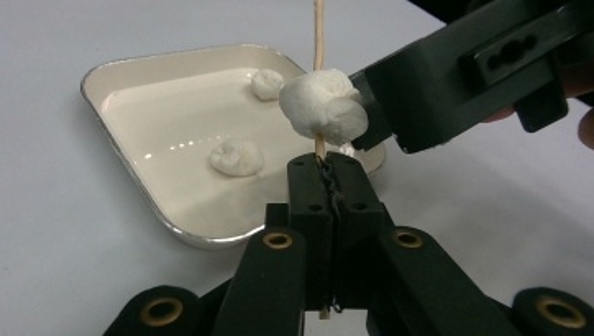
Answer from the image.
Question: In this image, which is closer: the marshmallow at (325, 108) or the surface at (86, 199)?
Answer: That would be the marshmallow at (325, 108).

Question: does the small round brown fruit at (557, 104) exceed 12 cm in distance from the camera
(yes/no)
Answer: I'd need a view that shows the small round brown fruit, and this one doesn't.

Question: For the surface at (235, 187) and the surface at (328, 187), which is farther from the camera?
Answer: The surface at (235, 187) is further away.

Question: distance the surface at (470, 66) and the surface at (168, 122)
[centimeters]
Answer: Best guess: 18.5 cm.

